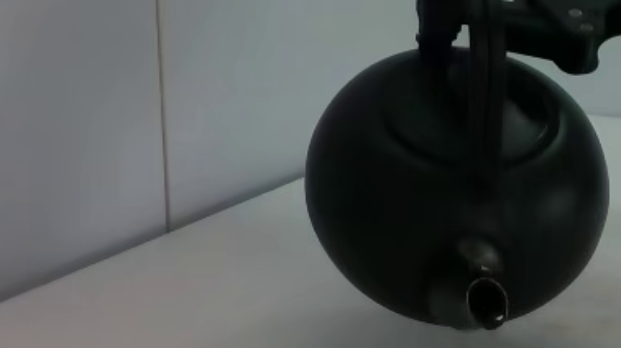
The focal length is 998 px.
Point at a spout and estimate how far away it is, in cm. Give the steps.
Pixel: (482, 304)
Opposite edges: (486, 276), (486, 327)
Apparent size = 327 - 276 = 51 px
Actual size: about 1.7 cm
Depth = focal length * actual size / apparent size = 998 * 1.7 / 51 = 33.3 cm
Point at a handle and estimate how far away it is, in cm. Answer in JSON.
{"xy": [482, 75], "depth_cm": 36.7}
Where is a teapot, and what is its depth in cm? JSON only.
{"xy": [457, 182], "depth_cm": 36.8}
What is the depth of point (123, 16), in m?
0.601
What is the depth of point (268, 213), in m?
0.667
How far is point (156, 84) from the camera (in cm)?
62.7
